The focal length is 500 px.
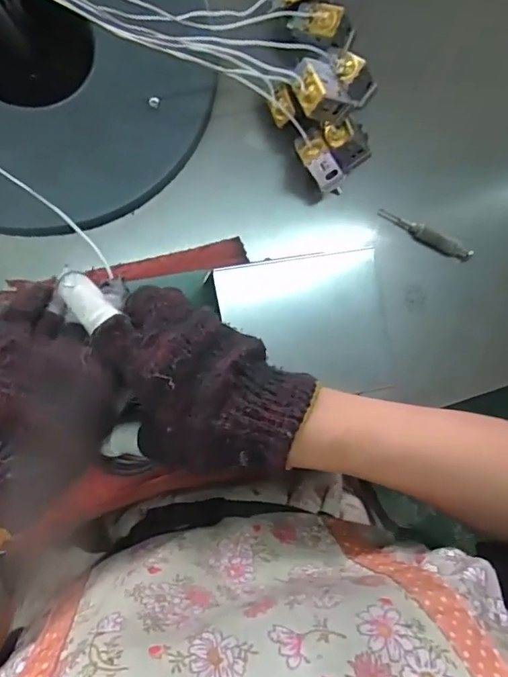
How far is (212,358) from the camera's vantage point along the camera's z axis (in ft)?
1.014

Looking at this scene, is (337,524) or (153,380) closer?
(153,380)

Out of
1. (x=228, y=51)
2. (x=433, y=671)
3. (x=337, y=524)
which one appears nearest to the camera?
(x=433, y=671)

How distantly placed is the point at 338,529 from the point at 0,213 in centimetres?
37.0

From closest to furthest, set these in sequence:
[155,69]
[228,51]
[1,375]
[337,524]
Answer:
[1,375] < [337,524] < [228,51] < [155,69]

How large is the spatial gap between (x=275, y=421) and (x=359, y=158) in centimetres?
27.2

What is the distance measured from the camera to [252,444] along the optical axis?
0.968 feet

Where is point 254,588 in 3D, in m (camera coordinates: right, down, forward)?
(0.000, 0.137, 0.275)

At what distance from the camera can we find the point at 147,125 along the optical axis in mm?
439

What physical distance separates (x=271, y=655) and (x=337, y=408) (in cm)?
14.3

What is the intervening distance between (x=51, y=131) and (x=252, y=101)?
180mm

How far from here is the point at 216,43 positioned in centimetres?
38.5

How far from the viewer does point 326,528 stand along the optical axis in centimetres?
33.3

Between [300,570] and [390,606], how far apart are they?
0.265 feet

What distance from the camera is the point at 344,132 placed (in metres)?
0.426

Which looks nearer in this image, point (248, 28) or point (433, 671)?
point (433, 671)

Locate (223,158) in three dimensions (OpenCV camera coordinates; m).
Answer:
(-0.031, -0.180, 0.499)

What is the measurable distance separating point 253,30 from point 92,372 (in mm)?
325

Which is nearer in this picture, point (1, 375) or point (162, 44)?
point (1, 375)

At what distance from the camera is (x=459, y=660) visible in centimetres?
20.1

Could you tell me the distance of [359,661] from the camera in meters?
0.202

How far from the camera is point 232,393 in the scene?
0.300m

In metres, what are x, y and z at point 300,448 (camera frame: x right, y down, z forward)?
(0.028, 0.065, 0.295)
